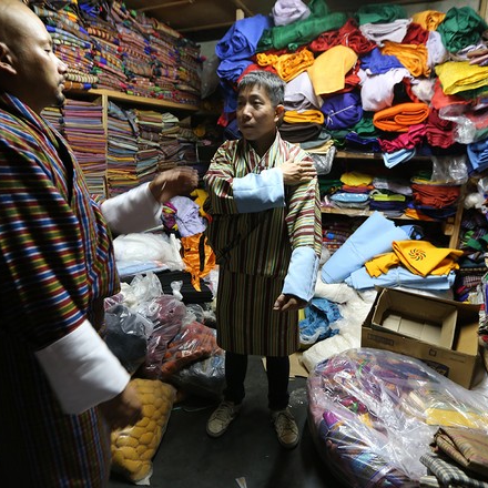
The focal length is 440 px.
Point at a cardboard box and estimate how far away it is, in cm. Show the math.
Pixel: (425, 352)
Edges: (369, 312), (481, 361)
Size in pixels = √((481 - 369)² + (361 - 312)²) = 122 px
True size ≈ 57.2 cm
Depth = focal length × true size / size in pixels = 440 × 57.2 / 122 = 206.3 cm
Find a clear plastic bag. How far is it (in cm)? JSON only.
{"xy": [387, 415], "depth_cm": 165.8}
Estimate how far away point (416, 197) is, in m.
2.991
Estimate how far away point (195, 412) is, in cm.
206.5
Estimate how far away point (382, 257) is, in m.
2.833
